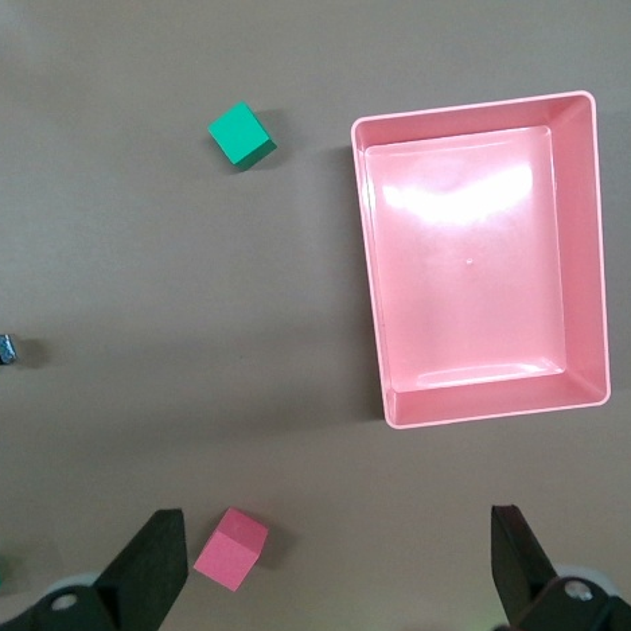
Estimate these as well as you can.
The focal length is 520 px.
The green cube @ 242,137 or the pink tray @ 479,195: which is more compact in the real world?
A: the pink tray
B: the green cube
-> B
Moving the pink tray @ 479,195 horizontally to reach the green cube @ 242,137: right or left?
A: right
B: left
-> B
